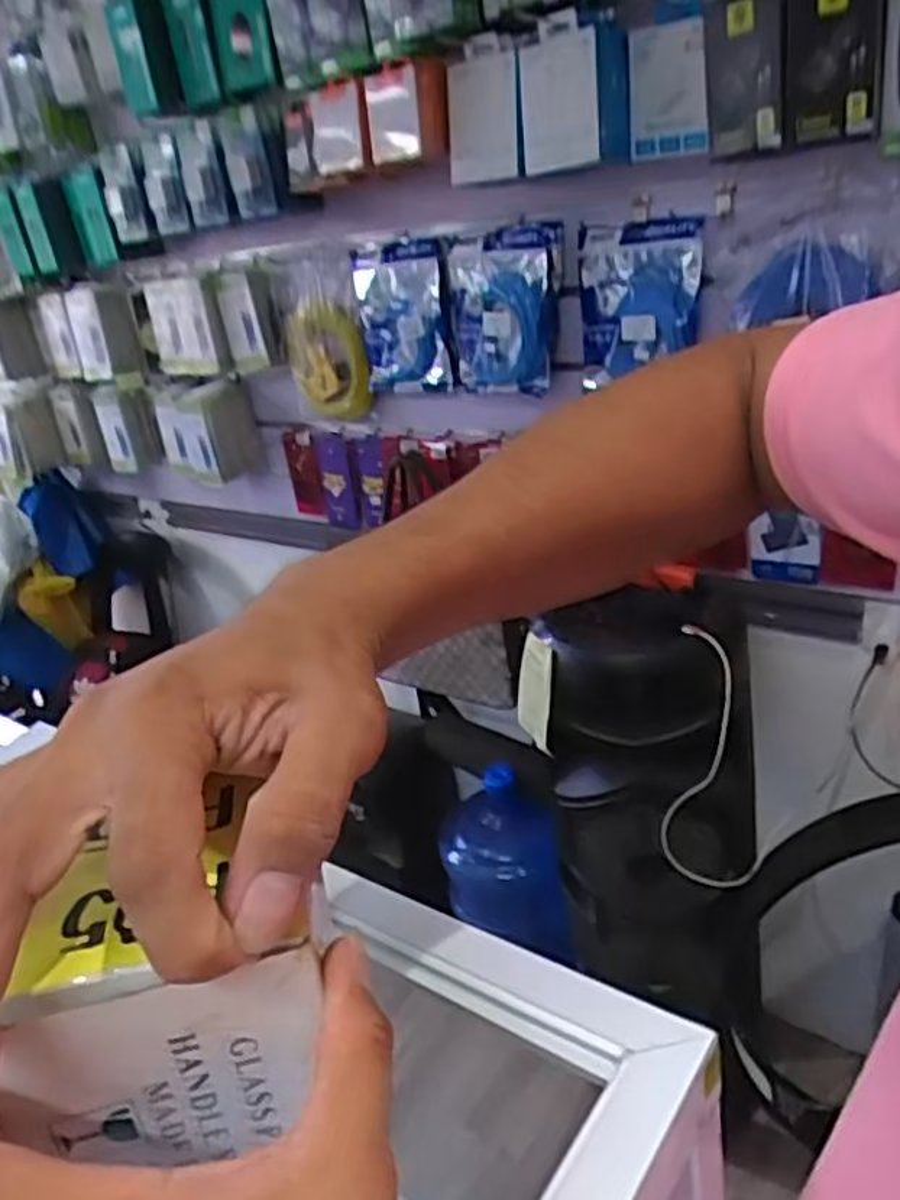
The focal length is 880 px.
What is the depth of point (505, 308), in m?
1.22
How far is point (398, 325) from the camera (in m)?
1.32
